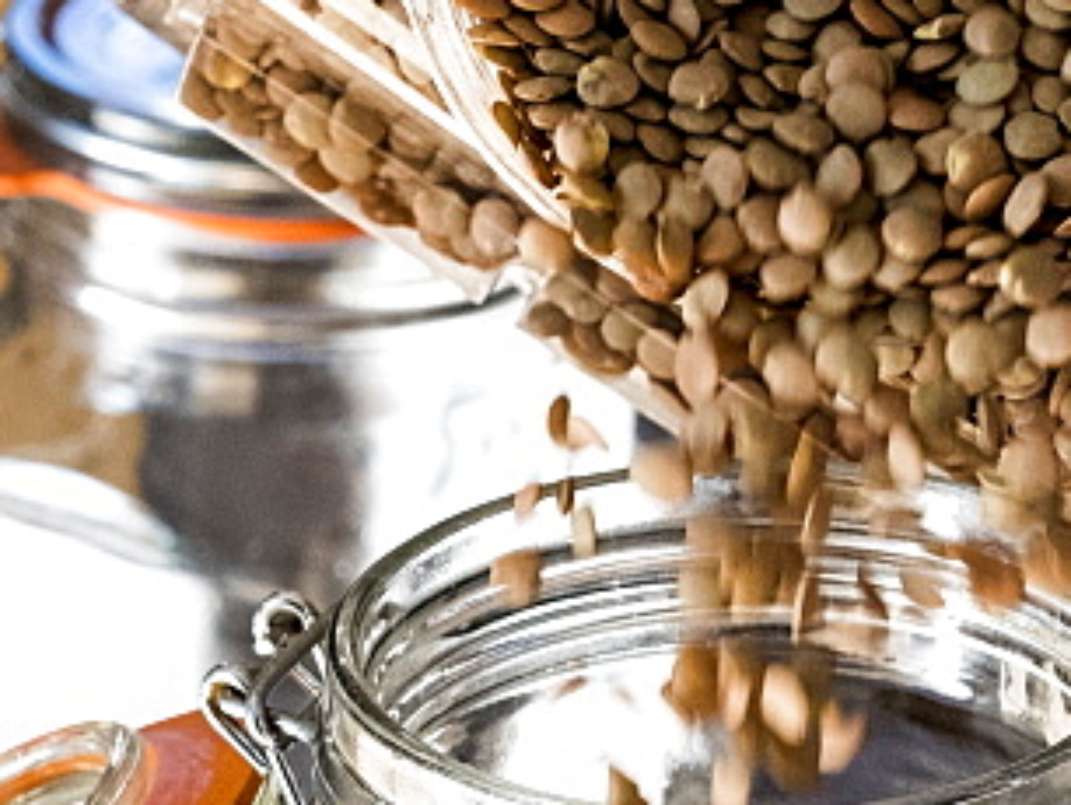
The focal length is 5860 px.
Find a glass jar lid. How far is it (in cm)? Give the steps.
Pixel: (124, 106)
Opposite edges: (8, 5), (344, 232)
Size in the image = sqrt((344 - 8)^2 + (232 - 5)^2) = 405 px
True size: about 6.1 cm
Distance = focal length * true size / size in the image = 5860 * 6.1 / 405 = 88.3 cm
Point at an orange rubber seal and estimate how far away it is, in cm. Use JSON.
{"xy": [50, 183], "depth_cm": 88.7}
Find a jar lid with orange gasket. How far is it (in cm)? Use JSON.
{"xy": [78, 124], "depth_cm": 87.7}
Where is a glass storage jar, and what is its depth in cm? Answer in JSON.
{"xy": [148, 467], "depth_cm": 90.5}
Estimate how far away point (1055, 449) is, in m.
0.75
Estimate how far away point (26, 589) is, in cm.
91.4
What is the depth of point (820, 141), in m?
0.74
